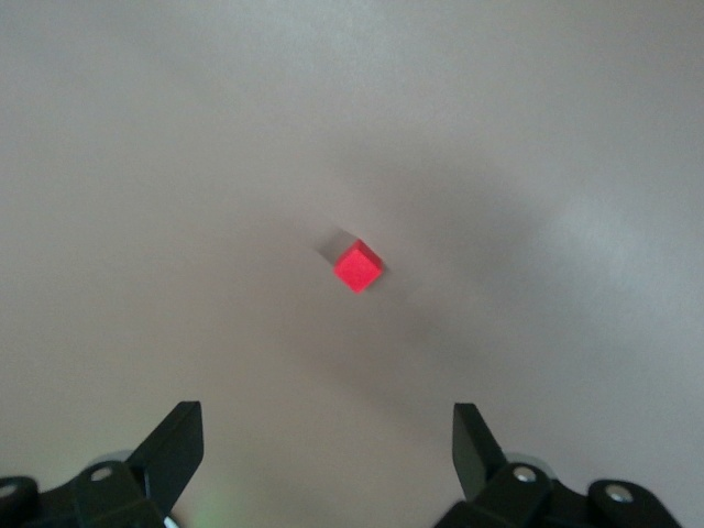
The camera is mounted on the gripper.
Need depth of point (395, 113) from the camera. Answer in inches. Around 14.7 in.
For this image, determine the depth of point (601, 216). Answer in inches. About 15.4 in from the camera.
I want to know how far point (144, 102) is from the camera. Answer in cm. 39.0 cm or so.
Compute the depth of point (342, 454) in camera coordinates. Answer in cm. I'd estimate 52.6 cm.
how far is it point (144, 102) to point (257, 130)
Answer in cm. It's about 10.8 cm.
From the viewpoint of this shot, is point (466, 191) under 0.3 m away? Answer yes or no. no
